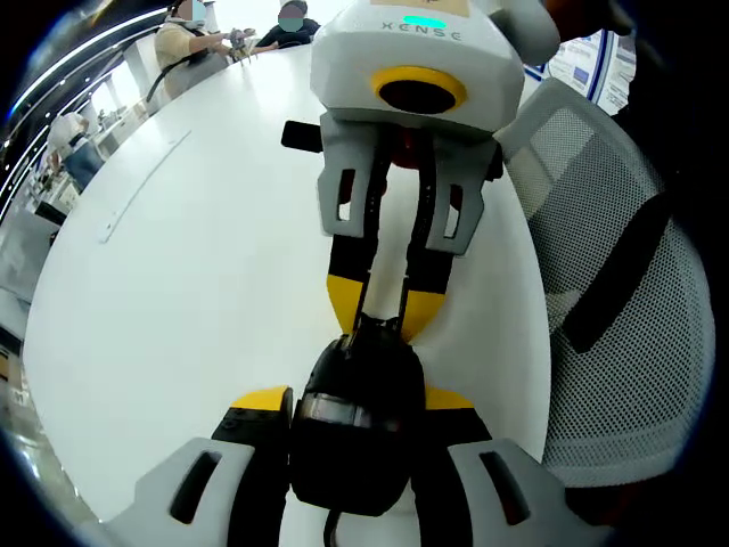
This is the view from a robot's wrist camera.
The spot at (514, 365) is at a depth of 14.9 cm.
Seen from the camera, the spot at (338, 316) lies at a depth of 14.5 cm.
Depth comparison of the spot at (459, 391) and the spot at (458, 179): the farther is the spot at (459, 391).
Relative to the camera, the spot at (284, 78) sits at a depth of 48.7 cm.
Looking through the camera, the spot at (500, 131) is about 27.2 cm away.
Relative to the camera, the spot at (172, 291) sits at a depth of 18.3 cm.
